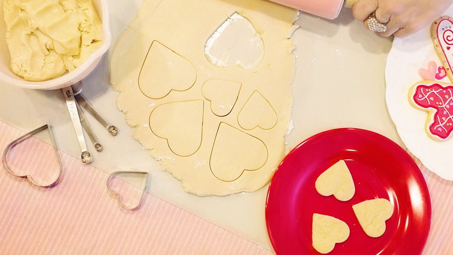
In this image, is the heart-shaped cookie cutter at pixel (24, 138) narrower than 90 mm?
yes
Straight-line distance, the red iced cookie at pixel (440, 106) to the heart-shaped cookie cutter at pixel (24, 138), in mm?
521 mm
